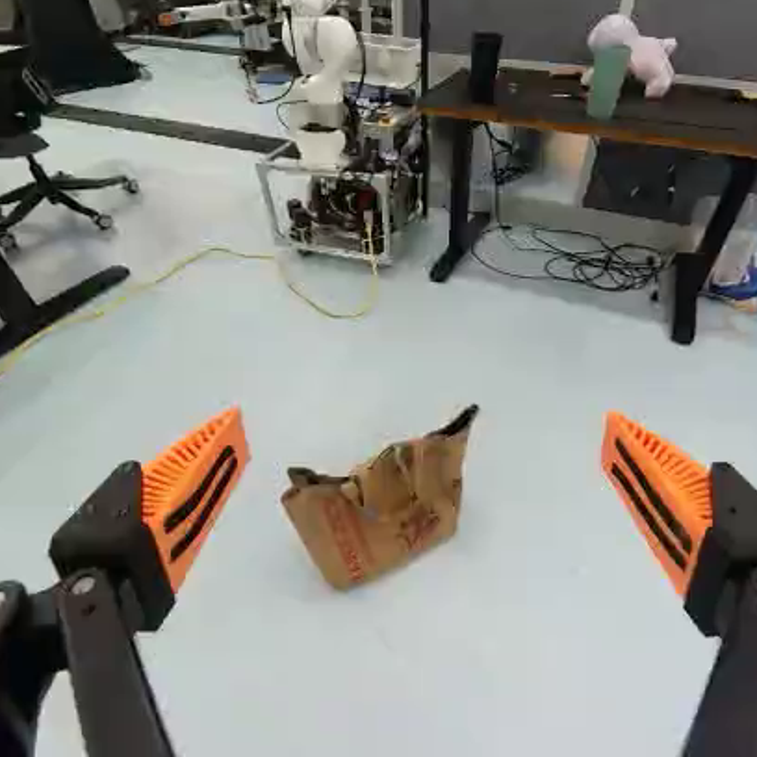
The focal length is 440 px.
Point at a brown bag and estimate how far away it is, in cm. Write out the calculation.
Pixel: (368, 520)
Opposite edges: (299, 534), (461, 479)
Span in the image = √((461 - 299)² + (534 - 479)²) = 171 px
True span ≈ 32.3 cm
Depth = focal length × true span / span in the image = 440 × 32.3 / 171 = 83.1 cm
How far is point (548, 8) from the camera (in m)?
1.58
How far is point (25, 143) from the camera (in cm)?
167.4
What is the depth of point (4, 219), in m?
1.87
